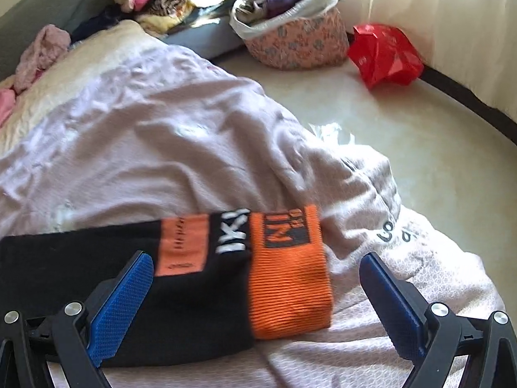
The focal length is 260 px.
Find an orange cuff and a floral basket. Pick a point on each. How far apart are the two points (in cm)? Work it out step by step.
Orange cuff: pixel (287, 285), depth ≈ 14.0 cm
Floral basket: pixel (292, 31), depth ≈ 103.4 cm
Difference across the image ≈ 78.6 cm
Depth difference = 103.4 - 14.0 = 89.4 cm
Straight-line distance = √(difference across the image² + depth difference²) = √(78.6² + 89.4²) = 119.0 cm
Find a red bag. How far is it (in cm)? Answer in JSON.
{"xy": [384, 51], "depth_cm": 89.3}
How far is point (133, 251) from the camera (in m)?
0.19
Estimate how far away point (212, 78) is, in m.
0.30
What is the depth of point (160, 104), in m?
0.29
